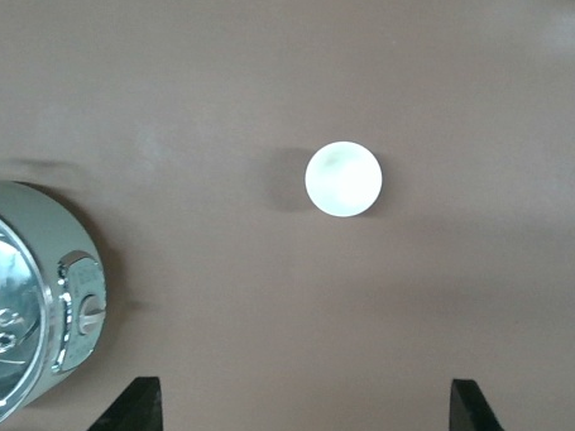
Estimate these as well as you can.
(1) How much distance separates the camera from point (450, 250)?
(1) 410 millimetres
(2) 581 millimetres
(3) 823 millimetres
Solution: 2
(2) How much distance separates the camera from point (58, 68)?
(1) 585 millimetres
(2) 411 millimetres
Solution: 1
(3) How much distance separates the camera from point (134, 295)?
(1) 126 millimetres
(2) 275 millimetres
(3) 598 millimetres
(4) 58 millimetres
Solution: 3
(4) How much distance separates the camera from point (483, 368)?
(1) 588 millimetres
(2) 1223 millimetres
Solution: 1
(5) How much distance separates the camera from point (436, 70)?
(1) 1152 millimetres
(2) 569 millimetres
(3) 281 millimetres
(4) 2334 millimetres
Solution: 2
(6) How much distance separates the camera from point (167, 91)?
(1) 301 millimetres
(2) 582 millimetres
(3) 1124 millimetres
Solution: 2
